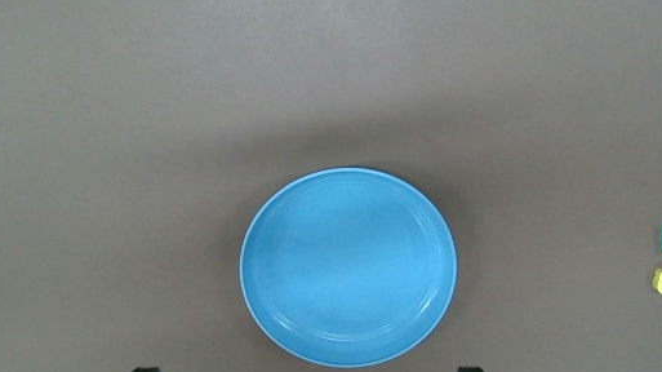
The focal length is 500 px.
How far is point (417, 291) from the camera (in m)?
0.478
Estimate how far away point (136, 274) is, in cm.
47.8
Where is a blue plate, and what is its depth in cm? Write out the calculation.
Pixel: (347, 255)
Opposite edges: (240, 267), (456, 267)
Size in the image = 456 − 240 = 216 px
Actual size ≈ 19.7 cm
Distance from the camera = focal length × actual size / size in the image = 500 × 19.7 / 216 = 45.6 cm
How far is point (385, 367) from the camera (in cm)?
51.0
